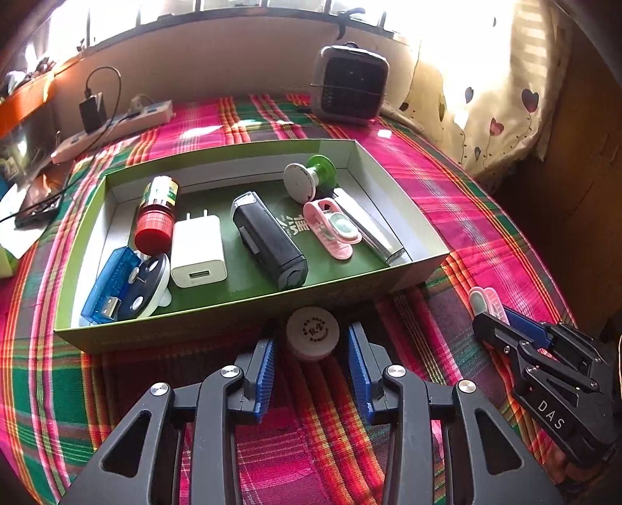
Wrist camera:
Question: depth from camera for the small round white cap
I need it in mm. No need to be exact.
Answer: It's about 112 mm away.

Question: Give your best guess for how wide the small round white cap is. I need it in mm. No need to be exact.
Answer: I'd estimate 26 mm.

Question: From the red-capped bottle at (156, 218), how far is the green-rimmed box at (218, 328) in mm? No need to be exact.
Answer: Just about 81 mm.

